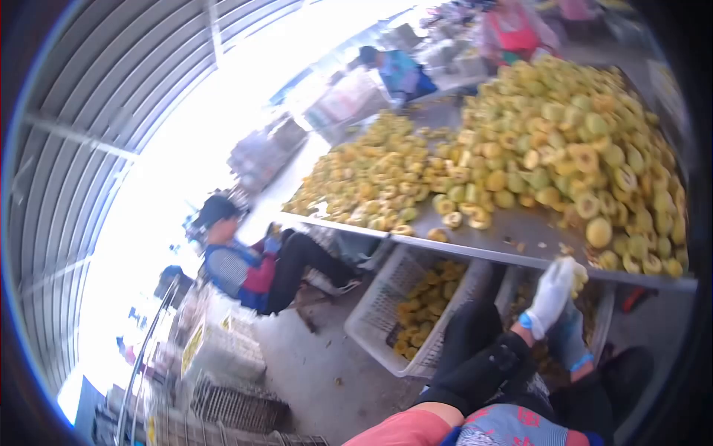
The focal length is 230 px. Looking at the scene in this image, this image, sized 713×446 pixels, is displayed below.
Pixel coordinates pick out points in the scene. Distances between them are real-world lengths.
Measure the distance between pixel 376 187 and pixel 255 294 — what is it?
78.9 centimetres

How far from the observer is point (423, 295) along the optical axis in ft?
3.06

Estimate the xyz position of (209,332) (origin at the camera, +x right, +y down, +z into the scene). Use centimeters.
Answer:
(-105.1, 81.4, 124.9)

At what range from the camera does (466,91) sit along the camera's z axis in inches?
43.61

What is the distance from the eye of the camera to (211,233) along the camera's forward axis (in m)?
0.98

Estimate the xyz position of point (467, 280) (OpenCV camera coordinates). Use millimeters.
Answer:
(362, 198, 664)

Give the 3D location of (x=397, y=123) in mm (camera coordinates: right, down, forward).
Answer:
(269, -621, 1367)

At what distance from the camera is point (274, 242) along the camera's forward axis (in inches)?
49.26

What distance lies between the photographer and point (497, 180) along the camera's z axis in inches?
21.37

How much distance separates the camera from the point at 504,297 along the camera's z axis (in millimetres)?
531

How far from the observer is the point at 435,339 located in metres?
0.60

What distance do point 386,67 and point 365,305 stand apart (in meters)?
1.66

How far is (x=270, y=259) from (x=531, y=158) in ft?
4.04

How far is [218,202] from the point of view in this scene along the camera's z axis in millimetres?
920

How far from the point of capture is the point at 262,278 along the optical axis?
3.468ft

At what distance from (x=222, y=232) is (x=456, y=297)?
3.422 ft

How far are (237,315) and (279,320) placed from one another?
91.6cm

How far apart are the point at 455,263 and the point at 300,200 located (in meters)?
1.05
